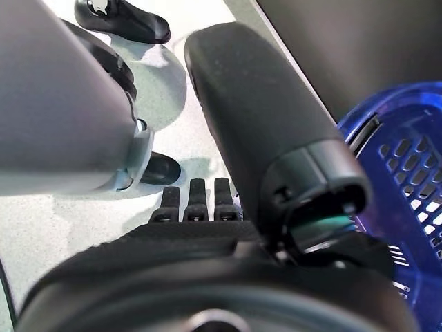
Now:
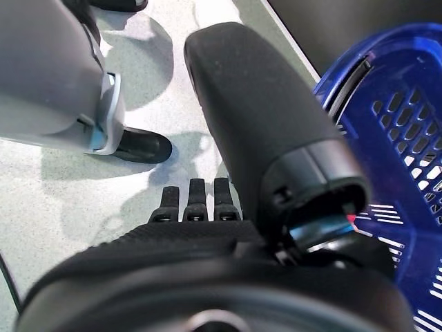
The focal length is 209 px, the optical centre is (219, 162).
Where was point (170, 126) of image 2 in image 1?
[180, 150]
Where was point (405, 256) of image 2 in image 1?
[410, 300]
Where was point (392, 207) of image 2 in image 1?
[398, 248]
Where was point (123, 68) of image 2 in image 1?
[142, 93]
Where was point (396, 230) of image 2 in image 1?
[402, 272]
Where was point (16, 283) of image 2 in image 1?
[14, 297]
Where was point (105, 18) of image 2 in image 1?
[128, 47]
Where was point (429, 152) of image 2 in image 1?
[436, 199]
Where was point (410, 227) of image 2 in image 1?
[415, 270]
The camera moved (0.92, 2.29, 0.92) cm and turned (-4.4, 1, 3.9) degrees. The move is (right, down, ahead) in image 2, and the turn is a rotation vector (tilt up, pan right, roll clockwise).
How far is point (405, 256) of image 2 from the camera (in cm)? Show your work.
In image 1: (410, 300)
Lens distortion: small
Corrected for the turn = (410, 300) rotated by (4.4, -1, -3.9) degrees = (403, 264)
Parallax in y = 264 − 256 = 8 px, too small to triangulate
Depth by eye ≈ 41.0 cm
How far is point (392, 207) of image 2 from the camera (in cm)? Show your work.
In image 1: (398, 248)
Lens distortion: small
Corrected for the turn = (398, 248) rotated by (4.4, -1, -3.9) degrees = (392, 217)
Parallax in y = 217 − 207 = 10 px
Pixels from centre = 217 − 162 = 55 px
Depth = (focal length × move down − pixels from centre × move ahead) ÷ parallax = (209 × 2.29 − 55 × 0.92) ÷ 10 = (478.61 − 50.6) ÷ 10 = 428.01 ÷ 10 = 42.8 cm
